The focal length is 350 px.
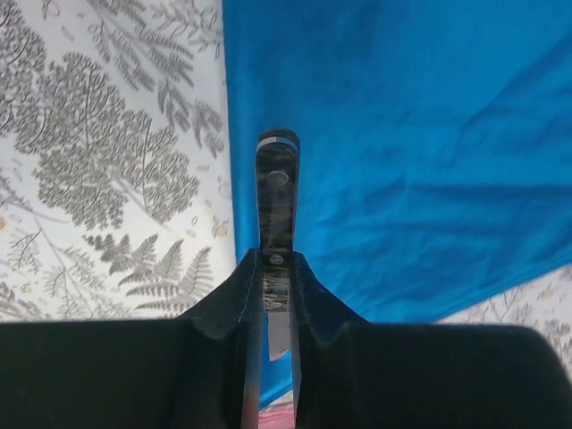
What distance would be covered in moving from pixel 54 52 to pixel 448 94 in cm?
19.9

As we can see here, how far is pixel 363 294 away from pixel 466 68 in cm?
17.2

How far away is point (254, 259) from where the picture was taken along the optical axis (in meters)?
0.130

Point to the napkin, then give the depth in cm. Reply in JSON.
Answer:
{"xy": [403, 133], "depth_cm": 19.3}

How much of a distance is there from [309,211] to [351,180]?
3.4 cm

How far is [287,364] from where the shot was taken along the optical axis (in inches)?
13.45

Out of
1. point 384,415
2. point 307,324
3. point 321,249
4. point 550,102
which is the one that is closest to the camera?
point 384,415

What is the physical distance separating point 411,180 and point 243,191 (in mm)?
102

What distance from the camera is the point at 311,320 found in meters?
0.077

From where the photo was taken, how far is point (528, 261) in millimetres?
248

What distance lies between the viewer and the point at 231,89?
0.179 m

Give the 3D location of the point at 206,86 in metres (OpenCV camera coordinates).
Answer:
(-0.038, -0.068, 0.180)

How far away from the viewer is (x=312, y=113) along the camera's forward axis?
187mm

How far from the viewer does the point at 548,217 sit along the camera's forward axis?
0.224 m

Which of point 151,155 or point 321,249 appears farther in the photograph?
point 321,249

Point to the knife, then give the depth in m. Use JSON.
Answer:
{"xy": [277, 191], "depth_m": 0.115}

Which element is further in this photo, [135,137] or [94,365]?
[135,137]

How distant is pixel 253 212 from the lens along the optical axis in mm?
226

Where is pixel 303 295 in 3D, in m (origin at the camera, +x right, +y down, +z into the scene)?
(0.007, 0.021, 0.095)
